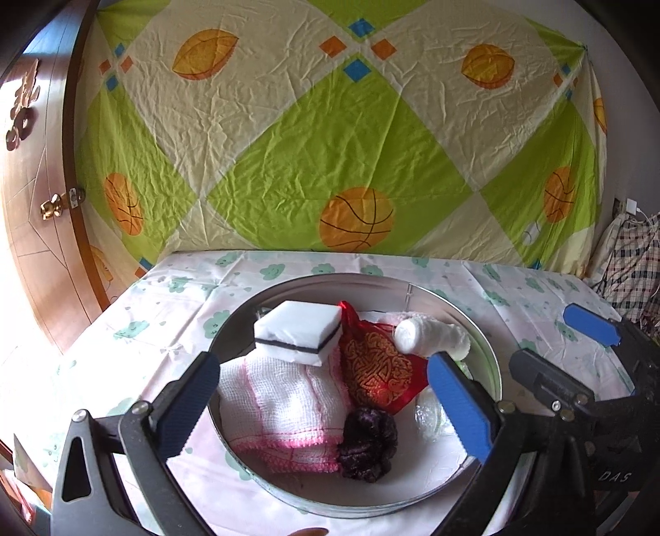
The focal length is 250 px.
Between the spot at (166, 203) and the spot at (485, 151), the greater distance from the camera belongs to the spot at (166, 203).
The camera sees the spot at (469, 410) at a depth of 69 mm.
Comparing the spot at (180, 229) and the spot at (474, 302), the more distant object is the spot at (180, 229).
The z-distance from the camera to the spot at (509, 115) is 325 mm.
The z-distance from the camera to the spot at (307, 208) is 464 mm.
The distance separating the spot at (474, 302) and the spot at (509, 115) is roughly 403 mm.
